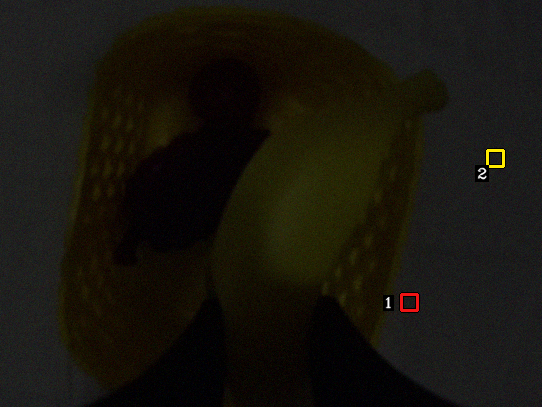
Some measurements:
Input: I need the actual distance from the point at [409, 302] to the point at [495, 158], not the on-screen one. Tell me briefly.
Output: Somewhere around 14.4 centimeters.
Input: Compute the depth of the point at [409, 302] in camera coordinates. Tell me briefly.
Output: 36.6 centimeters or so.
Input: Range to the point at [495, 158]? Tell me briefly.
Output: Roughly 36.6 centimeters.
